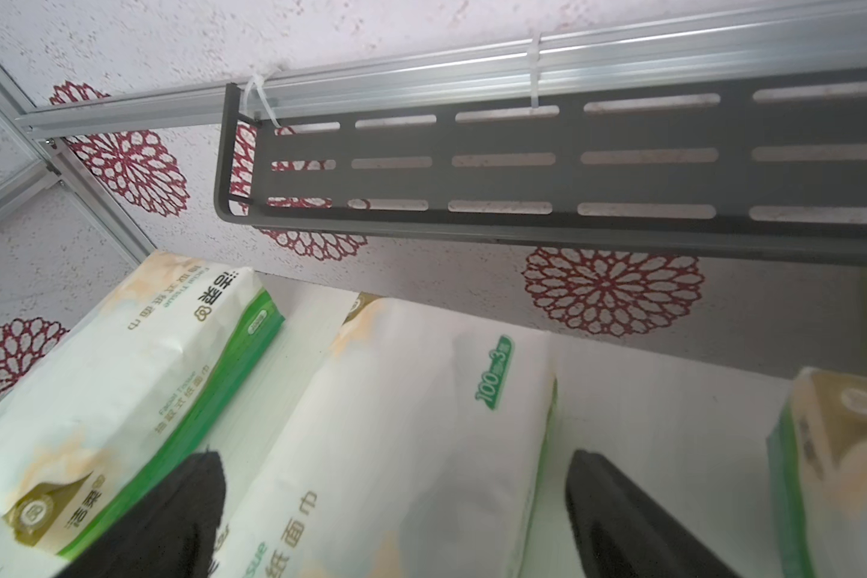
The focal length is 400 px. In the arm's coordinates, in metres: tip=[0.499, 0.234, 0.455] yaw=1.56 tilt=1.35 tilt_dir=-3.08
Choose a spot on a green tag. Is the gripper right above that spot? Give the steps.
Green tag: pixel (489, 387)
Spot straight below the gripper: (425, 525)
Error right in the picture ≈ 0.024 m
Error up in the picture ≈ 0.037 m
Picture right, in the arm's axes = (cos(yaw), sin(yaw)) = (cos(1.56), sin(1.56)) = (0.011, 1.000)
Picture up, in the arm's axes = (-sin(yaw), cos(yaw)) = (-1.000, 0.011)
Move = error right * picture right + error up * picture up = 0.024 * (0.011, 1.000) + 0.037 * (-1.000, 0.011) = (-0.037, 0.024) m
Goal = tip + move = (0.499, 0.234) + (-0.037, 0.024) = (0.462, 0.258) m
Length of the move = sqrt((-0.037)^2 + 0.024^2) = 0.044 m
Lined up (within 0.02 m)? 0.044 >= 0.02, so no
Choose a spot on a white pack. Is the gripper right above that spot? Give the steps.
White pack: pixel (384, 508)
Spot straight below the gripper: (425, 525)
Error right in the picture ≈ -0.012 m
Error up in the picture ≈ 0.005 m
Picture right, in the arm's axes = (cos(yaw), sin(yaw)) = (cos(1.56), sin(1.56)) = (0.011, 1.000)
Picture up, in the arm's axes = (-sin(yaw), cos(yaw)) = (-1.000, 0.011)
Move = error right * picture right + error up * picture up = -0.012 * (0.011, 1.000) + 0.005 * (-1.000, 0.011) = (-0.005, -0.012) m
Goal = tip + move = (0.499, 0.234) + (-0.005, -0.012) = (0.494, 0.222) m
Length of the move = sqrt((-0.005)^2 + (-0.012)^2) = 0.013 m
Lined up (within 0.02 m)? 0.013 < 0.02, so yes
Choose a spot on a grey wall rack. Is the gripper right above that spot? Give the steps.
Grey wall rack: pixel (797, 167)
Spot straight below the gripper: (425, 525)
Error right in the picture ≈ 0.210 m
Error up in the picture ≈ 0.160 m
Picture right, in the arm's axes = (cos(yaw), sin(yaw)) = (cos(1.56), sin(1.56)) = (0.011, 1.000)
Picture up, in the arm's axes = (-sin(yaw), cos(yaw)) = (-1.000, 0.011)
Move = error right * picture right + error up * picture up = 0.210 * (0.011, 1.000) + 0.160 * (-1.000, 0.011) = (-0.158, 0.212) m
Goal = tip + move = (0.499, 0.234) + (-0.158, 0.212) = (0.341, 0.446) m
Length of the move = sqrt((-0.158)^2 + 0.212^2) = 0.264 m
Lined up (within 0.02 m)? 0.264 >= 0.02, so no
